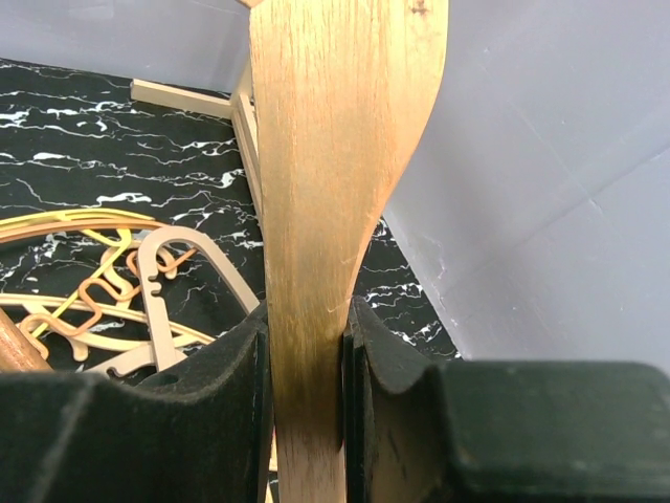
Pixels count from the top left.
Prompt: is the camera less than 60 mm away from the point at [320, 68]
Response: No

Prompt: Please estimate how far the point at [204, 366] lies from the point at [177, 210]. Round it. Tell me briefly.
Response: A string stretched from the point at [204, 366] to the point at [177, 210] would measure 41 cm.

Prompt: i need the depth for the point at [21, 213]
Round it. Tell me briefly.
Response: The point at [21, 213] has a depth from the camera of 37 cm.

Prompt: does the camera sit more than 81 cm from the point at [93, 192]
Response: No

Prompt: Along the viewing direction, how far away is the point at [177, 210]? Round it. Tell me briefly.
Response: The point at [177, 210] has a depth from the camera of 46 cm.

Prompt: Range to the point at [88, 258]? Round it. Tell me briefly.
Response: The distance between the lens and the point at [88, 258] is 38 cm.

